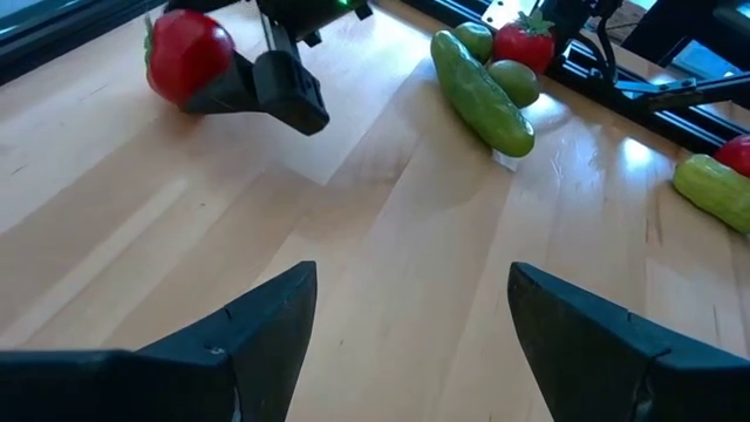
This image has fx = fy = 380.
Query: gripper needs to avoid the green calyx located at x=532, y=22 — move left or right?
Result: left
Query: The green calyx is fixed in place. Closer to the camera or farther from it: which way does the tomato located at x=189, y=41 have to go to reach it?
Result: farther
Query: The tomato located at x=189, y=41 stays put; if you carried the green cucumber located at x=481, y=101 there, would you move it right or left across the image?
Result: left
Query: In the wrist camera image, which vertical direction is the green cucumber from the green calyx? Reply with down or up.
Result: down
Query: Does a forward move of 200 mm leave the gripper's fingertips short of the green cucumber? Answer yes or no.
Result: yes
